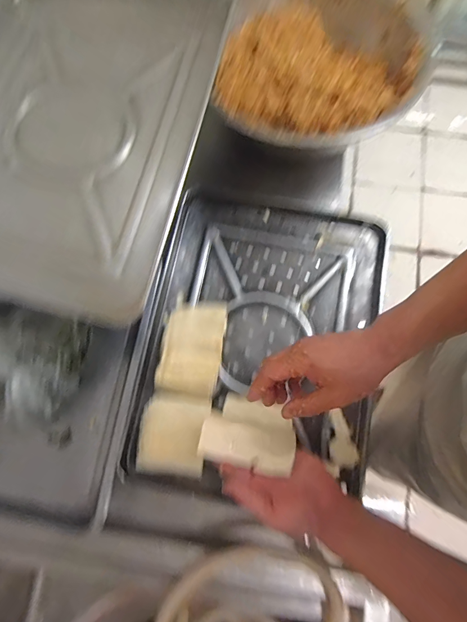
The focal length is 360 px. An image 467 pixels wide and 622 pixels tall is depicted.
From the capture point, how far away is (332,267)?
723mm

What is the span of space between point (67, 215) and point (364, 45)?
0.819 meters

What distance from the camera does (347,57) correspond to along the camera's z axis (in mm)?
818

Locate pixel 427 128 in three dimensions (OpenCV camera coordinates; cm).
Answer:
(89.8, -84.0, 173.7)

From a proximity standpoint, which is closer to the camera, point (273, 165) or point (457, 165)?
point (273, 165)

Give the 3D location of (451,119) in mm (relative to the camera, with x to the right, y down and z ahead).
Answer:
(1011, -885, 1750)

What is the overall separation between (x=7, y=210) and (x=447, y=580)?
2.296 ft

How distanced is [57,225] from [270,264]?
1.291 feet

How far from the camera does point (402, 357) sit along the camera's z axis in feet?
1.254

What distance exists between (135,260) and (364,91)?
58.2cm

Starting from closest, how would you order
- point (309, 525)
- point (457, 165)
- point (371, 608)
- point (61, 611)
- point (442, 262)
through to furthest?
1. point (309, 525)
2. point (371, 608)
3. point (61, 611)
4. point (442, 262)
5. point (457, 165)

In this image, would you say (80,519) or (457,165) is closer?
(80,519)

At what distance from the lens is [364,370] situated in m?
0.379

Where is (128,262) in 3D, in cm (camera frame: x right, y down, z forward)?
(-15.3, -6.9, 51.7)

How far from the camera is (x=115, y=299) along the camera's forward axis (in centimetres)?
48.5

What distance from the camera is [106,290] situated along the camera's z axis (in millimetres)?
489

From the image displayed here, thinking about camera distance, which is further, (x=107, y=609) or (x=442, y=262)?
(x=442, y=262)

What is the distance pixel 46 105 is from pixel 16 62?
0.512ft

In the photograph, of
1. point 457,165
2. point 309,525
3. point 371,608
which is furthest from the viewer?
point 457,165

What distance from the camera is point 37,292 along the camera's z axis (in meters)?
0.455

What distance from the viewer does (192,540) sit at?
0.556m

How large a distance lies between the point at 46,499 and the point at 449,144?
204.7cm

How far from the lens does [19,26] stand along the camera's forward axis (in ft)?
2.067
